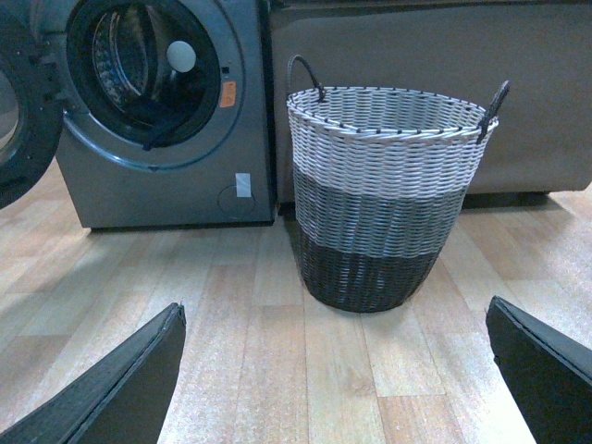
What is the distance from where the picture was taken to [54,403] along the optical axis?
0.067m

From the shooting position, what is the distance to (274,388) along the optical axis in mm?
653

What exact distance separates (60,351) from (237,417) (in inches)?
16.34

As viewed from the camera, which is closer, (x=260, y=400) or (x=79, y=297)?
(x=260, y=400)

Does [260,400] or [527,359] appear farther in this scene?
[260,400]

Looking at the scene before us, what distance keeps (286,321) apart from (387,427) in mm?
302

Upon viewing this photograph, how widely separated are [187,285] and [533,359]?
88.2cm

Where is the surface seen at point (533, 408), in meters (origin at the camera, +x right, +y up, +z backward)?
(0.055, -0.042, -0.084)

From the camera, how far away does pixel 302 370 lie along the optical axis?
2.260 feet

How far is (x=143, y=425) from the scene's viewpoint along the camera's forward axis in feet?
0.262

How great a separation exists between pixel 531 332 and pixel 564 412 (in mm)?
16

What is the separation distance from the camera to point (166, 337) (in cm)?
8.8

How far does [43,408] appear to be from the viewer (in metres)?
0.066

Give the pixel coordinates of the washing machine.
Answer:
(185, 191)

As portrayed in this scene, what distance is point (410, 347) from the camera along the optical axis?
2.393ft

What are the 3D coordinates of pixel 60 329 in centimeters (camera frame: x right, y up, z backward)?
(-51.5, -22.6, -79.7)

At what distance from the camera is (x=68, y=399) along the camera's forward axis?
6.7 centimetres

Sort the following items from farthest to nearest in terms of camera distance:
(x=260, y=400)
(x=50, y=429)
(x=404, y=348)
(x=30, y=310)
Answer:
(x=30, y=310) > (x=404, y=348) > (x=260, y=400) > (x=50, y=429)
